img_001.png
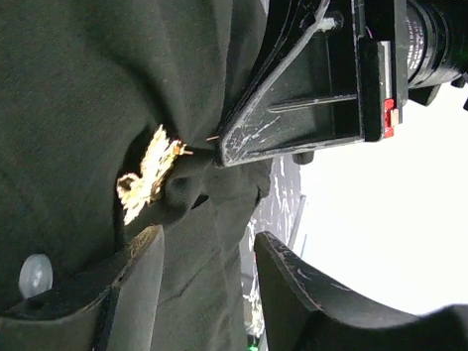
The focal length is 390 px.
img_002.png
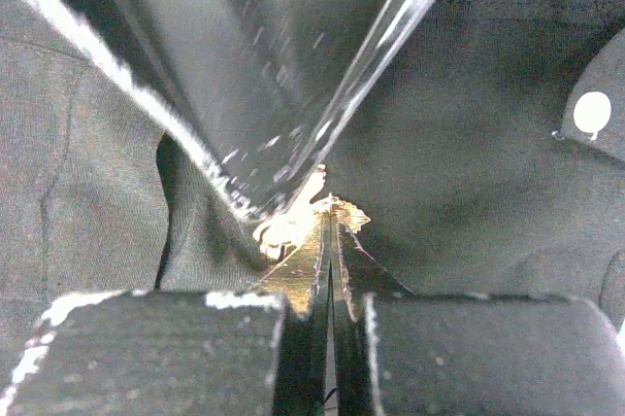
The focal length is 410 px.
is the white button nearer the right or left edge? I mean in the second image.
right
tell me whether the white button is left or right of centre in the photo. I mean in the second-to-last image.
left
